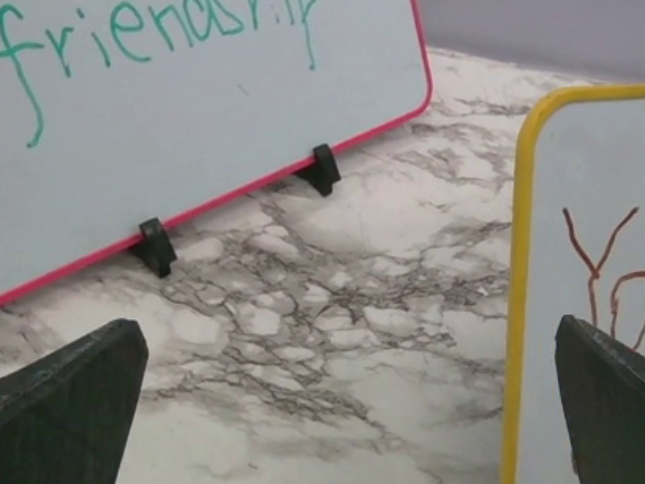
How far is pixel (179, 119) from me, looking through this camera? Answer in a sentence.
The z-distance from the camera to pixel (179, 119) is 0.467 metres.
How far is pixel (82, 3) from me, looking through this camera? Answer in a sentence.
The z-distance from the camera to pixel (82, 3) is 0.422 metres.
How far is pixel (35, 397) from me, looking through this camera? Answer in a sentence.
The z-distance from the camera to pixel (35, 397) is 0.103 metres.
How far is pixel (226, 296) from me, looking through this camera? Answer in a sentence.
The z-distance from the camera to pixel (226, 296) is 0.474 metres.
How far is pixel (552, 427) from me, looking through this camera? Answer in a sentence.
The z-distance from the camera to pixel (552, 427) is 0.312 metres.
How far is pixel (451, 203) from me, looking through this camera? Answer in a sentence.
The z-distance from the camera to pixel (451, 203) is 0.575 metres.
